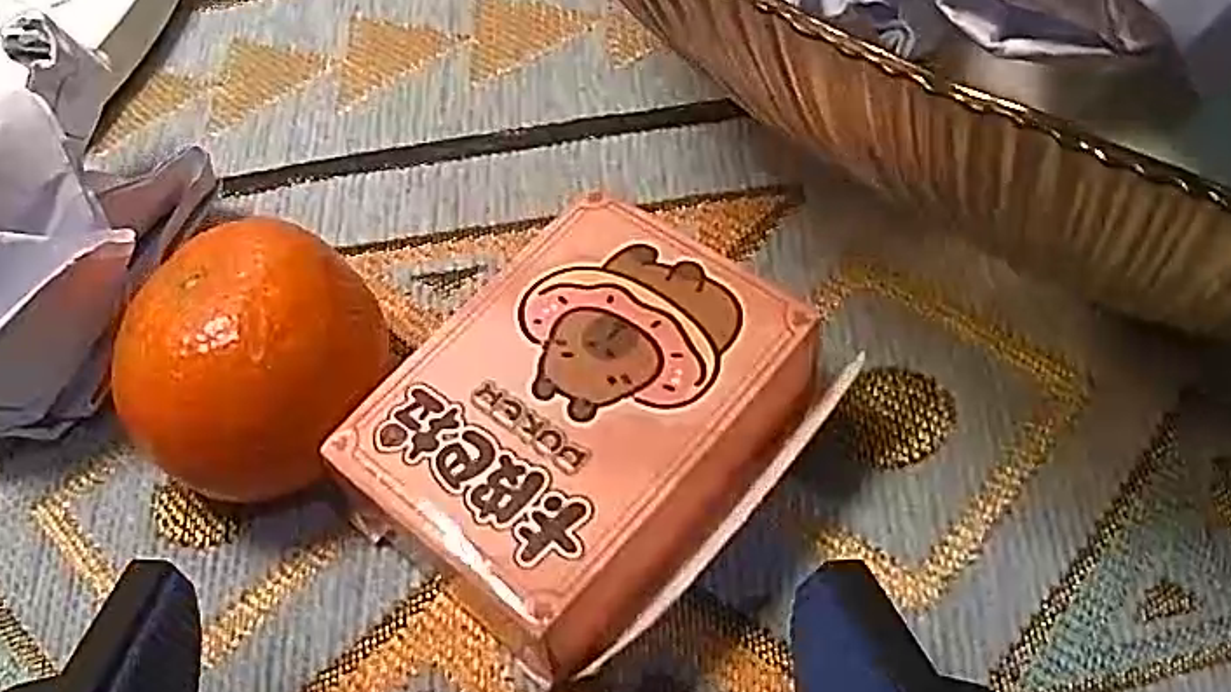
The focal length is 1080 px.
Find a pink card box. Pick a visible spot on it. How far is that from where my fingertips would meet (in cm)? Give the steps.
Where the fingertips would meet: at (496, 597), depth ≈ 12.9 cm
Pink card box: at (581, 427), depth ≈ 13.0 cm
Ahead = object depth - fingertip depth = 13.0 - 12.9 = 0.1 cm
Right of the fingertips ≈ 1.0 cm
Down from the fingertips ≈ -2.1 cm
Total distance = sqrt(ahead^2 + right^2 + down^2) = sqrt(0.1^2 + 1.0^2 + (-2.1)^2) = 2.3 cm
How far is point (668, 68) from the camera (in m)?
0.193
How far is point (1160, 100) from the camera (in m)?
0.112
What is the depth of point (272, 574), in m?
0.148
